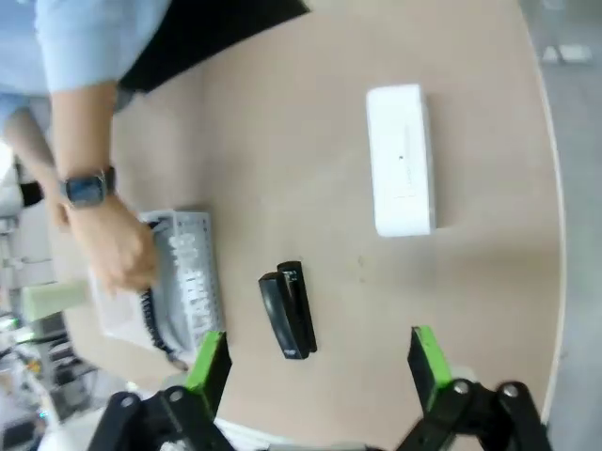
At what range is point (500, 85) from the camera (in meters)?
0.279

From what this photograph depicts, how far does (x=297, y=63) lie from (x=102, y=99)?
237 millimetres

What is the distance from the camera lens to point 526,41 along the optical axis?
10.07 inches

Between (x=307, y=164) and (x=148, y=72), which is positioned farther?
(x=148, y=72)

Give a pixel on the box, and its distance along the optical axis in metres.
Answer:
[402,174], 0.275 metres

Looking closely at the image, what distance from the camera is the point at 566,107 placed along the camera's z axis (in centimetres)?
83.6

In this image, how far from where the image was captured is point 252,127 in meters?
0.433

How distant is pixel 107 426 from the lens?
0.268 feet

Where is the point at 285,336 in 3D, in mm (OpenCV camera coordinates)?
(-19, 124, 391)

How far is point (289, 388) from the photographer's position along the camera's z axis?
453 millimetres

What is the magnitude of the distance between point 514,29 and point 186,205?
1.647 feet

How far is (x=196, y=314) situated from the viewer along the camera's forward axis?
44.8 centimetres

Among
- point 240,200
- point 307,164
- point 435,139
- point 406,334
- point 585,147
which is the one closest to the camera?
point 435,139

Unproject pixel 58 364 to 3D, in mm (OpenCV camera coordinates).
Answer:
(-1582, 858, 1701)

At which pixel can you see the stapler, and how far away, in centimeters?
[289, 310], 38.7 centimeters

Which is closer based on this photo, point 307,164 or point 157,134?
point 307,164

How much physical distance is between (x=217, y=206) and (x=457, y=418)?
0.435 m

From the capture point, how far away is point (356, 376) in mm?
398

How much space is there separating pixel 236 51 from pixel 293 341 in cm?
40.1
